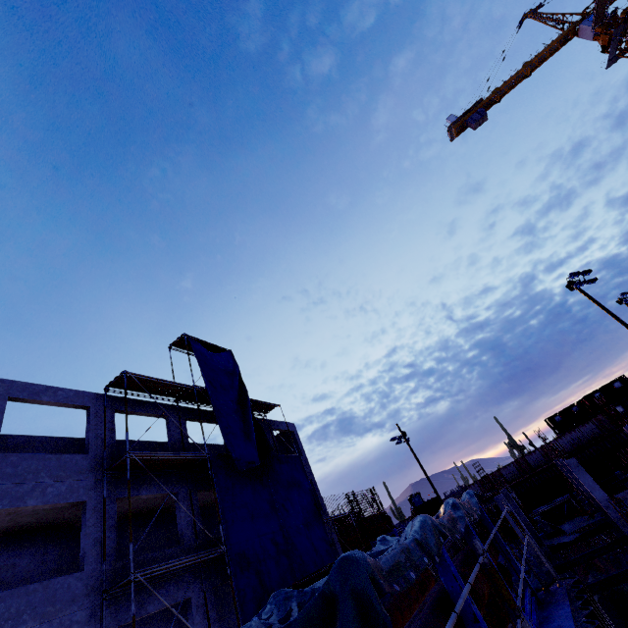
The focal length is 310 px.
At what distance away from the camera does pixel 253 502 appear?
623 inches

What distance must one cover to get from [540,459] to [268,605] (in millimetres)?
55419

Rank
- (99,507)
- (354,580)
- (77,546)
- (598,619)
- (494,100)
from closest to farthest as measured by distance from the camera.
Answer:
(354,580), (598,619), (99,507), (77,546), (494,100)

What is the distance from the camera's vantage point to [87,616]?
992cm

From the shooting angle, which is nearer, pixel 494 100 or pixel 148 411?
pixel 148 411

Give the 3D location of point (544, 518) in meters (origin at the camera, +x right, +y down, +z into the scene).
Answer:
(24.92, 22.15, 34.00)

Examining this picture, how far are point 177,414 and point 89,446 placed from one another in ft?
16.3

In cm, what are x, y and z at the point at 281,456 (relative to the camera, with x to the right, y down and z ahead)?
(-209, 907, 1995)

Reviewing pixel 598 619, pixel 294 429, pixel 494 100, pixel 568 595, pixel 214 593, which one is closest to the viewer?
pixel 598 619

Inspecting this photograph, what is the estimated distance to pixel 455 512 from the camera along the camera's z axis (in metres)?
4.62

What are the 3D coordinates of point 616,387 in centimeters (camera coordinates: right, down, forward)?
(4365, 1054, 4528)

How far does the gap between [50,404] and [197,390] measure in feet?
22.1

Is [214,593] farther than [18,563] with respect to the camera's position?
Yes

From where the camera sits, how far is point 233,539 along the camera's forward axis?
13.6 metres

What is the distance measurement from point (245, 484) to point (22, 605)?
864 cm

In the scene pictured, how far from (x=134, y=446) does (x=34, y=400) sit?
7809mm

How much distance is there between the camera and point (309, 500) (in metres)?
19.4

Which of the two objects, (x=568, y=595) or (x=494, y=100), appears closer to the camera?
(x=568, y=595)

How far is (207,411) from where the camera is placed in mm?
19844

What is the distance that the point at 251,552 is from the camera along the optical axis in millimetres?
13945

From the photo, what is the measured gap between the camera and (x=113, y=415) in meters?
14.8

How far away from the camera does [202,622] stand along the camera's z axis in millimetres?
12336

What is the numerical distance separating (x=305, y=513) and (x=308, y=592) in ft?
55.1
